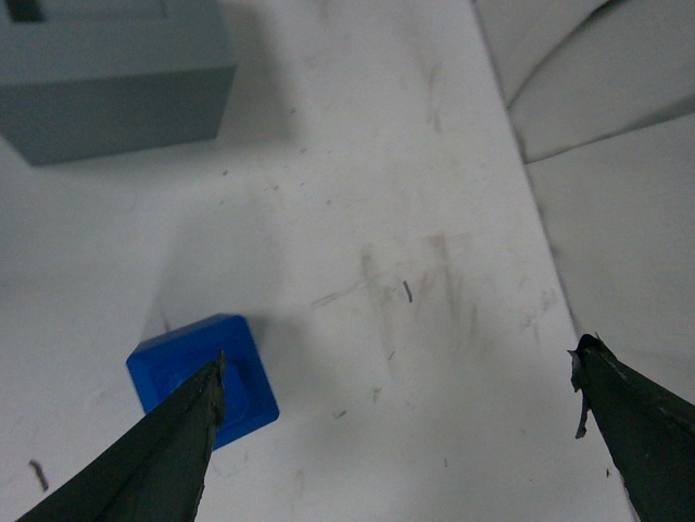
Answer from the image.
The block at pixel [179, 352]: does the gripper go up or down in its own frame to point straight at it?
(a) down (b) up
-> a
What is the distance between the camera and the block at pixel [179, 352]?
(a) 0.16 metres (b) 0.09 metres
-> a
